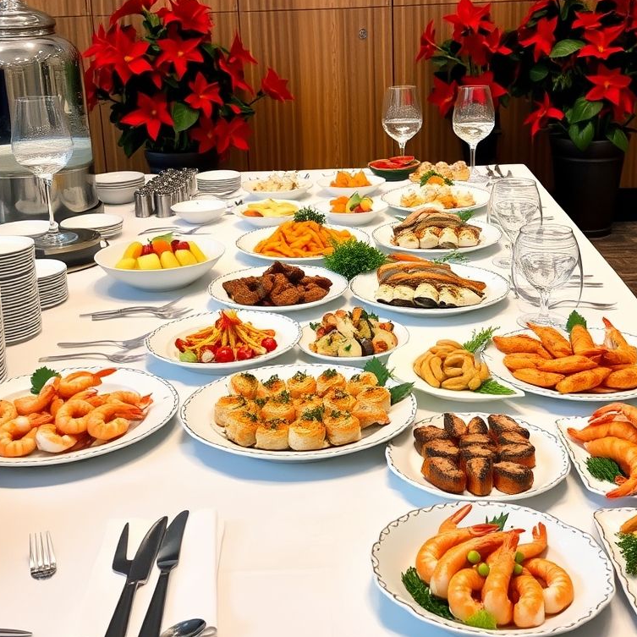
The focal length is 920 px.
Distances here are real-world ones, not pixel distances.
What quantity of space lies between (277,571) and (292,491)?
17 cm

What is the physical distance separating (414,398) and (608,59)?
382 cm

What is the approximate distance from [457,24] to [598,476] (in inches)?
156

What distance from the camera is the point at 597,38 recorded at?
14.6 feet

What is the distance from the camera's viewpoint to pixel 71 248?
2.09m

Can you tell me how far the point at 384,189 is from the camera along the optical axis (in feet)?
9.62

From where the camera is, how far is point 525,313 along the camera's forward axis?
1.73m

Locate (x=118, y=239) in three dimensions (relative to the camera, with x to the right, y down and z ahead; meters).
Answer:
(-0.52, -0.20, 2.38)

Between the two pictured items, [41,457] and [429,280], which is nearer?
[41,457]

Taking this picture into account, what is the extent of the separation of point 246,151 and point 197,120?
96cm

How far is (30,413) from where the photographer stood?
1.29m

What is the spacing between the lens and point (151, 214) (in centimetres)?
264

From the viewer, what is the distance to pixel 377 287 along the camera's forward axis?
6.15 ft

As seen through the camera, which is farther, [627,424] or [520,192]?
[520,192]

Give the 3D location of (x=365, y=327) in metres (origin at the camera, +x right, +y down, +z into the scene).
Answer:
(0.08, 0.02, 1.54)

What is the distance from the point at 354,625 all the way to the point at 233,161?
4.51 meters

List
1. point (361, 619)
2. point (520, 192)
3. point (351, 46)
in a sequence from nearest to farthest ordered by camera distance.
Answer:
1. point (361, 619)
2. point (520, 192)
3. point (351, 46)

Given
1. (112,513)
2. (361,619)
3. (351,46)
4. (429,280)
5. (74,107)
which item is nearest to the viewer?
(361,619)

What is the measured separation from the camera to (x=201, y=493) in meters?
1.16

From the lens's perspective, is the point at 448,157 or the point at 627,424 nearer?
the point at 627,424

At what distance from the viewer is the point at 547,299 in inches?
64.0

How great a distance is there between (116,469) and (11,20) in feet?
5.15

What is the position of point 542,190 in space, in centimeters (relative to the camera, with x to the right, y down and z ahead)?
(71, -40, 288)
